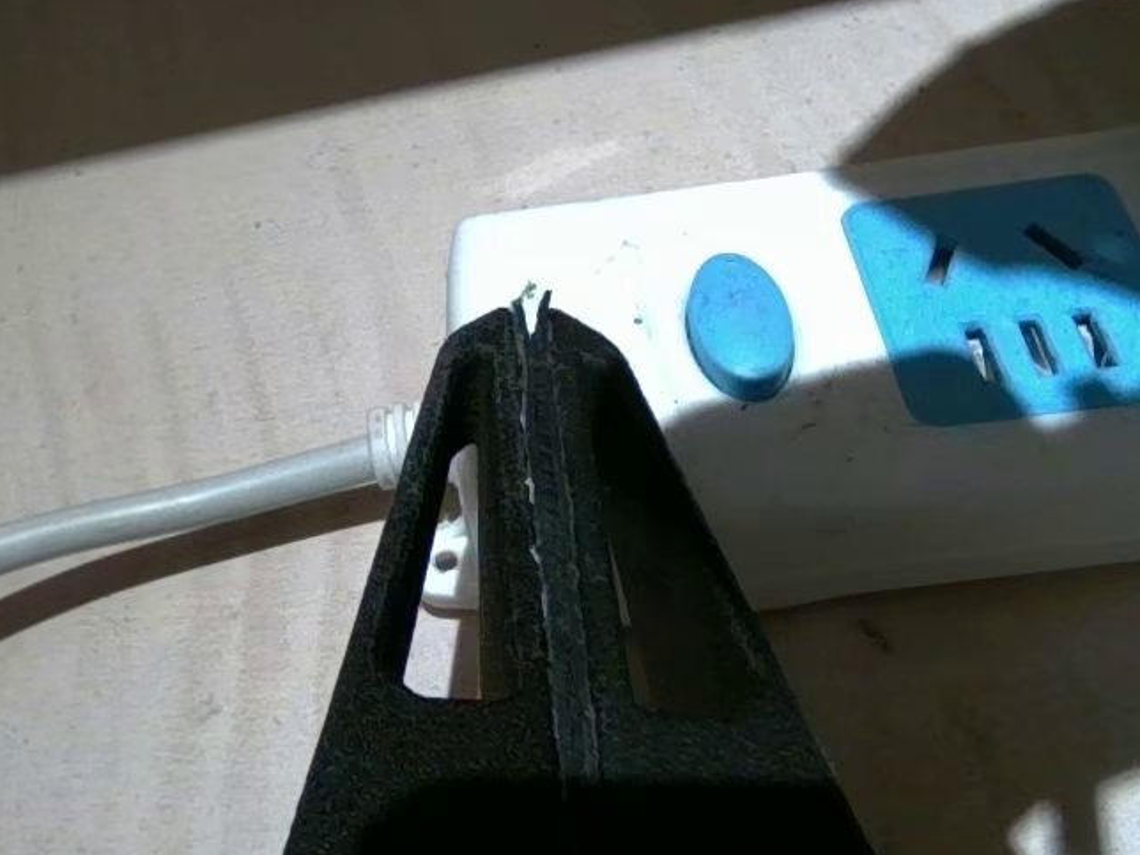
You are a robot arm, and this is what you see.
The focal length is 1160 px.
**Question:** Where along the depth axis is the blue switch button, counting from the camera?
**Answer:** 13.2 centimetres

**Question:** Say how far the blue switch button is from the power strip.
**Answer:** 3.7 centimetres

**Question:** The blue switch button width?
**Answer:** 1.2 centimetres

**Question:** Let me know the depth of the power strip.
**Answer:** 12.6 centimetres

